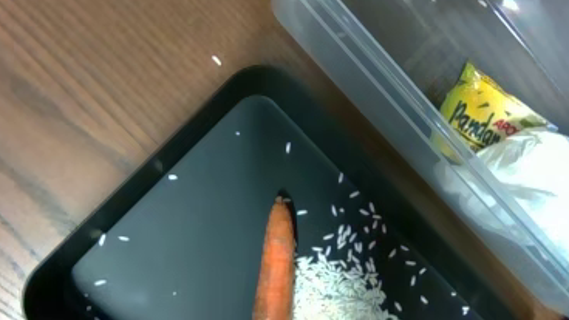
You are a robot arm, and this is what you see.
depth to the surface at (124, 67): 30.1 centimetres
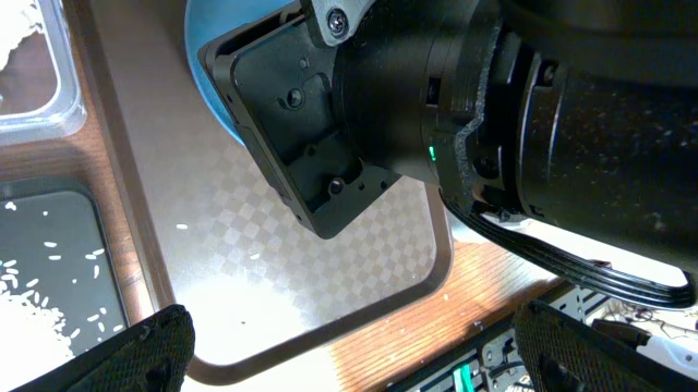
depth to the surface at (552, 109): 6.3 centimetres
